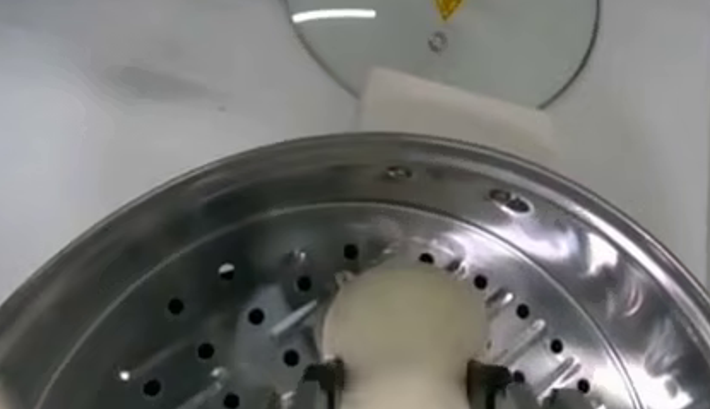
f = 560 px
Query: What distance is the point at (685, 245) from the camera at? Measure in centimetres. Tell me briefly.
Result: Roughly 46.0 centimetres.
Query: I'd like to know the distance between the point at (269, 192) and the steamer at (645, 353). Measure in centimetres. Tell me briefly.
Result: Close to 17.3 centimetres.
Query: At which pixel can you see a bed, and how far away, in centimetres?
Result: I'd need a view that shows the bed, and this one doesn't.
